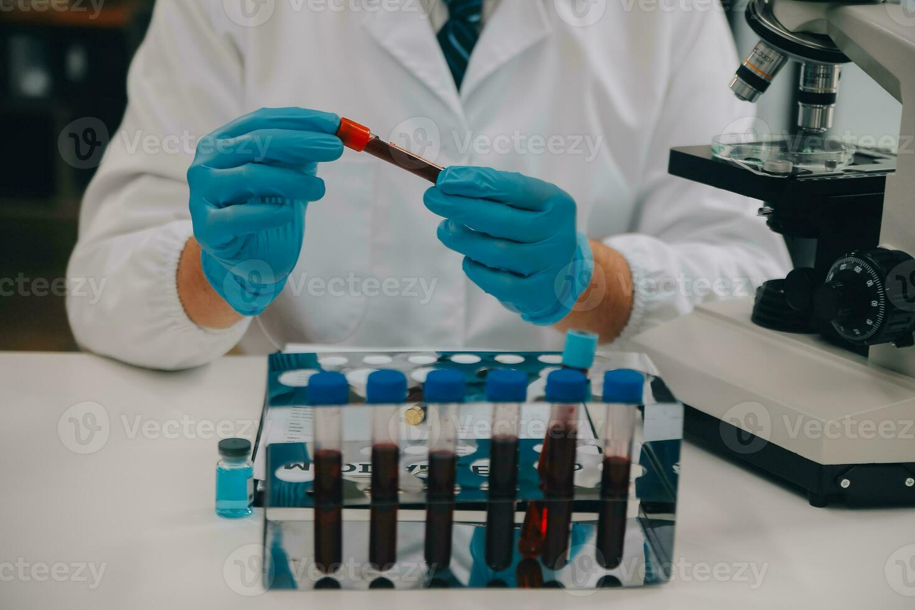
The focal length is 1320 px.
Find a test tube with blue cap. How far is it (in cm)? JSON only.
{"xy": [502, 464], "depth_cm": 67.2}
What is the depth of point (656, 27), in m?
1.05
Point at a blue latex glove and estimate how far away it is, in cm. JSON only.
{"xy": [257, 200], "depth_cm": 80.9}
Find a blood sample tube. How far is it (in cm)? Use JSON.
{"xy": [441, 462], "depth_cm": 67.0}
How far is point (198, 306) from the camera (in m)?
0.93
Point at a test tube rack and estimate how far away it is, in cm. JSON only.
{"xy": [471, 483], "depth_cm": 68.6}
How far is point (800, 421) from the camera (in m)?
0.74
